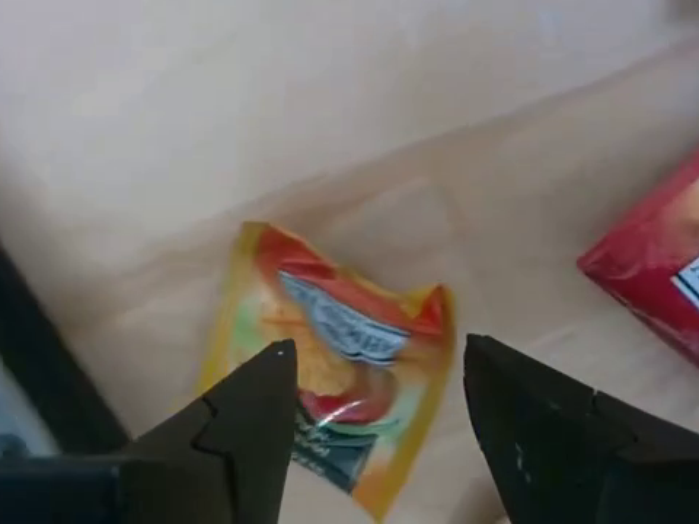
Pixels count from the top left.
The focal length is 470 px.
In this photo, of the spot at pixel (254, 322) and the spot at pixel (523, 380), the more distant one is the spot at pixel (254, 322).
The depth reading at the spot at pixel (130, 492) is 3.6 cm.
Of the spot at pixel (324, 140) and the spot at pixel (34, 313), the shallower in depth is the spot at pixel (324, 140).
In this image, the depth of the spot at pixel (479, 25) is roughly 9.6 cm.
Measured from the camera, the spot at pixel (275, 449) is 8.2 cm away.
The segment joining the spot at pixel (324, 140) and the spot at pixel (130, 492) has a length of 8.6 cm.
